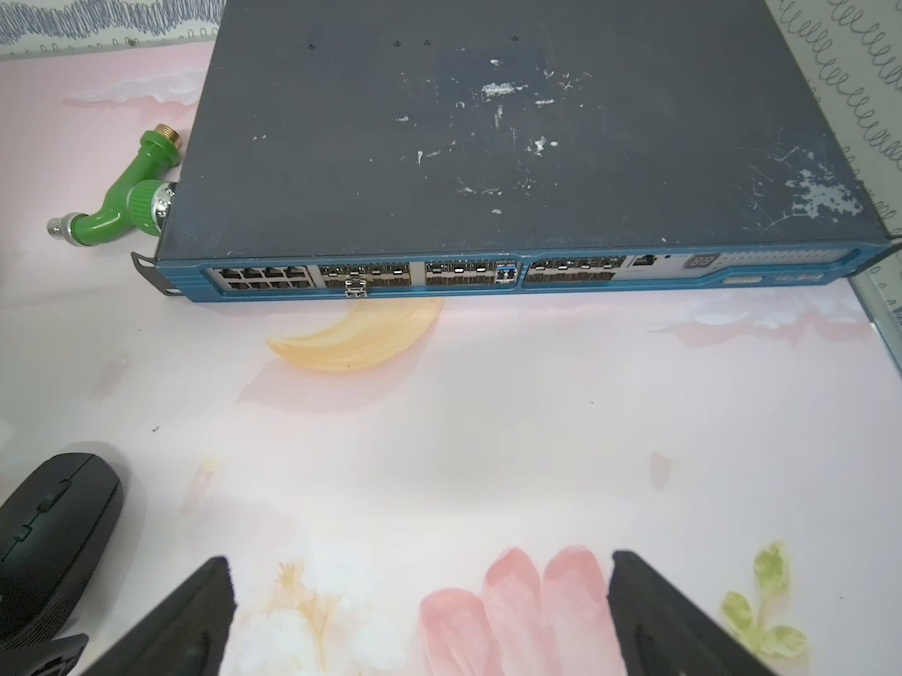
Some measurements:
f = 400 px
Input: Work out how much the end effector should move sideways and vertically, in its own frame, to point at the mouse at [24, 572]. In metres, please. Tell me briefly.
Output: Shift 0.201 metres to the left and 0.097 metres down.
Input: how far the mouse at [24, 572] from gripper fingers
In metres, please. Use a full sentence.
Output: The gap between the jaw tips and the mouse at [24, 572] is about 0.233 metres.
